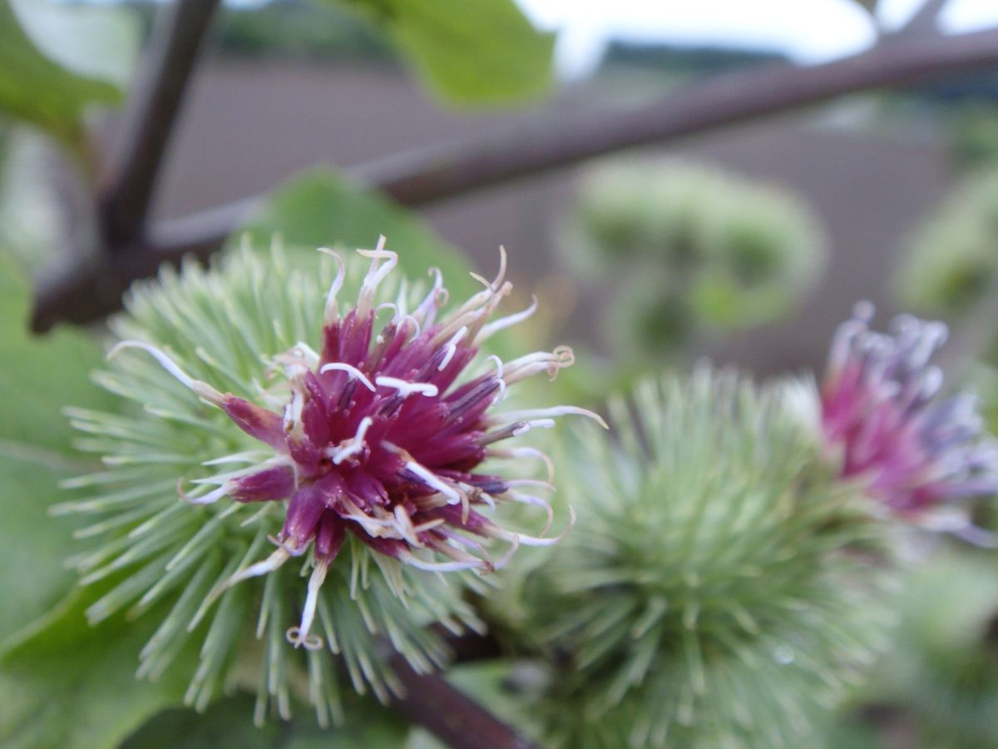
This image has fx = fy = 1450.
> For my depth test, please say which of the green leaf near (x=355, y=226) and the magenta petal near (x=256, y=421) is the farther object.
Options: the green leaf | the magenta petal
the green leaf
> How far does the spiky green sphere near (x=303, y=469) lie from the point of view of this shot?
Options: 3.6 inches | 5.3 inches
3.6 inches
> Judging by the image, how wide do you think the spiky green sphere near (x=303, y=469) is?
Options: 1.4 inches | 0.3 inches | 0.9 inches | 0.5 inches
1.4 inches
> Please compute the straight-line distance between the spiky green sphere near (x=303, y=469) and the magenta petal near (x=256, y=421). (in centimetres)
0.4 centimetres
